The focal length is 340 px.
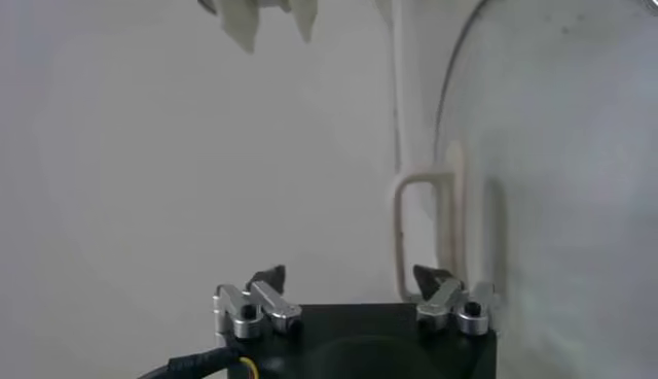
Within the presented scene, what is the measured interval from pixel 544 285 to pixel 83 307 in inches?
31.32

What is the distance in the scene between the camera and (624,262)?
4.81 inches

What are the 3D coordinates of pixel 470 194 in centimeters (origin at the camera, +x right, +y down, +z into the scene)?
(11.0, 0.1, 26.8)

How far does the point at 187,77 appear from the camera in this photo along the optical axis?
2.001 feet

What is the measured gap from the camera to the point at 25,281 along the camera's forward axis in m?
0.657

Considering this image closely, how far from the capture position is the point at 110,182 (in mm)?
633

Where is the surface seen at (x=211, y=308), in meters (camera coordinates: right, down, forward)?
(-0.234, 0.223, 0.651)

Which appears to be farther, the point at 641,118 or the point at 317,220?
the point at 317,220

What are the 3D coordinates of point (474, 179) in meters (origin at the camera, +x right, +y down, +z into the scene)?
(0.108, -0.010, 0.255)

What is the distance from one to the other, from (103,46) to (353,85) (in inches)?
18.15

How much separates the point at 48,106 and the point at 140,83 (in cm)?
18.0

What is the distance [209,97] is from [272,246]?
297mm

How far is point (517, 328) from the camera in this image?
0.665 ft

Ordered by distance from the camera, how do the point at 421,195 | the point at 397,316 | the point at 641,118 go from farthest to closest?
the point at 421,195
the point at 397,316
the point at 641,118

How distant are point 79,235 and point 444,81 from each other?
2.316ft

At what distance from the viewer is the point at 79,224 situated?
64.4cm

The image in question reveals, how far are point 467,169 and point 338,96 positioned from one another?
1.246ft

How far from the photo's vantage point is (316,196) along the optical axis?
62.0cm

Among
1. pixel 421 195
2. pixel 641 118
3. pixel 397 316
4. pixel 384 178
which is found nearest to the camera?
pixel 641 118

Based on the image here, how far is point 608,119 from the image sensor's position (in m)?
0.126

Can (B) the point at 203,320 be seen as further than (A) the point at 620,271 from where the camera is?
Yes

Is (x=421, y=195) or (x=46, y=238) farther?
(x=46, y=238)

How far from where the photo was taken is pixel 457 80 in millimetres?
273
